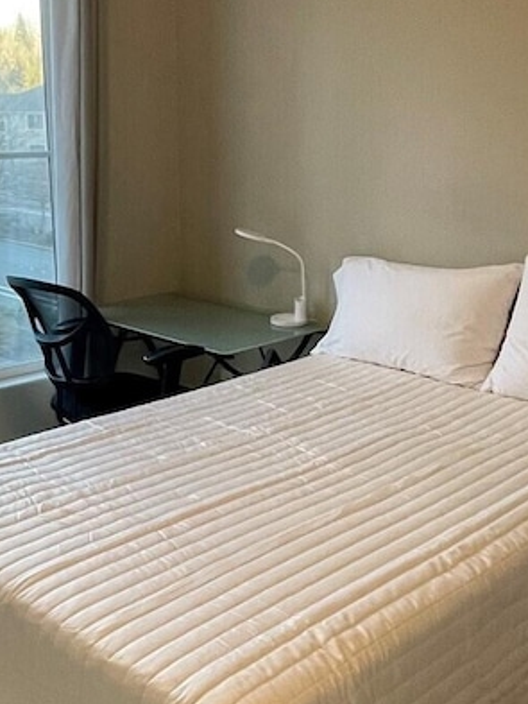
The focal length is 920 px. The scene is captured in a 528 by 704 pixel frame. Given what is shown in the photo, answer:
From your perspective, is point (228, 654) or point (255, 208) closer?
point (228, 654)

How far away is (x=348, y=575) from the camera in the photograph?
165cm

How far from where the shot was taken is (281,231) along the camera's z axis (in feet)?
11.9

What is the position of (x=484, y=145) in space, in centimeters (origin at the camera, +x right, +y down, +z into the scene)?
(69, -63, 300)

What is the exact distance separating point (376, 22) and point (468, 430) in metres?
1.53

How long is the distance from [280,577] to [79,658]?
40 cm

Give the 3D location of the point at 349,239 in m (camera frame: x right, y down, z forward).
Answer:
(0.31, -0.40, 3.41)

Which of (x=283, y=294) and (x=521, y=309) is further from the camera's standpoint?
(x=283, y=294)

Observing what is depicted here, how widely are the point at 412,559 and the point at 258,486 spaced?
0.47m

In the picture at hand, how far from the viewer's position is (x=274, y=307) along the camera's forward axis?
3704 millimetres

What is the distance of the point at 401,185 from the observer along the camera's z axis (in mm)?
3223

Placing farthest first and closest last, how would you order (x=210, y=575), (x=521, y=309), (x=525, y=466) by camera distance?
1. (x=521, y=309)
2. (x=525, y=466)
3. (x=210, y=575)

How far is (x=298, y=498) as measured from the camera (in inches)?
78.5

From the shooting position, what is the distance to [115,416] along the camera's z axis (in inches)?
99.6

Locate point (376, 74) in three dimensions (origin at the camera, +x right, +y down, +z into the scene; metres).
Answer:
(0.38, -0.92, 3.24)

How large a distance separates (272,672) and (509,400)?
5.03 feet

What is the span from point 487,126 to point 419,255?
1.51ft

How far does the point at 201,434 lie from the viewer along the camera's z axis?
2.40 metres

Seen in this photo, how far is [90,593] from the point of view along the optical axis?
1.60 metres

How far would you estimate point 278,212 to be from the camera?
3629 millimetres

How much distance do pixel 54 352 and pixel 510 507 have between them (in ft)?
5.77

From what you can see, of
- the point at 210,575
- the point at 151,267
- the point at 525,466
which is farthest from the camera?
the point at 151,267

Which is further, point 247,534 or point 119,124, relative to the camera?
point 119,124
